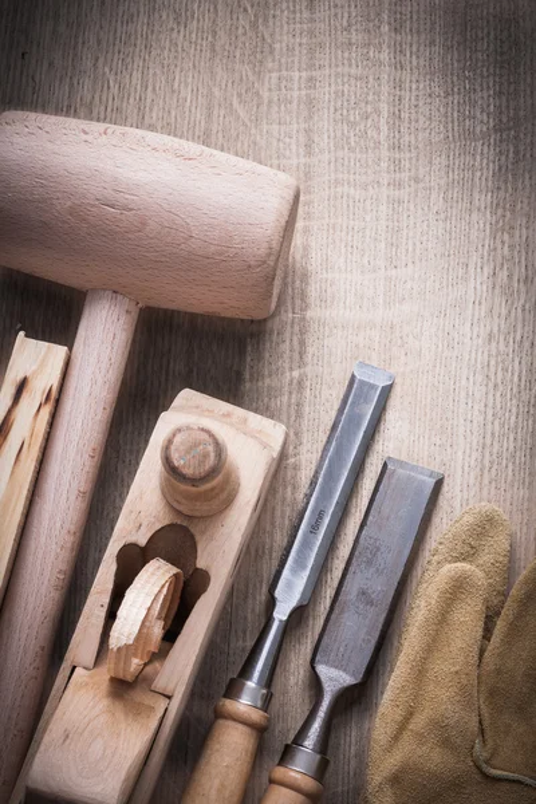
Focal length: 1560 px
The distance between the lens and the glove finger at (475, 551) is 0.682 m.
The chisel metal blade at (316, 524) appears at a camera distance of 0.687 m.
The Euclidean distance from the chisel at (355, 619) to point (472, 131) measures 0.228 m.
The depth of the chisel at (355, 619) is 0.677 m.
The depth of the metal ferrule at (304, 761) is 0.656 m.
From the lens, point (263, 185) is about 0.649 m away.
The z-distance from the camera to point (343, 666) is 0.674 m.
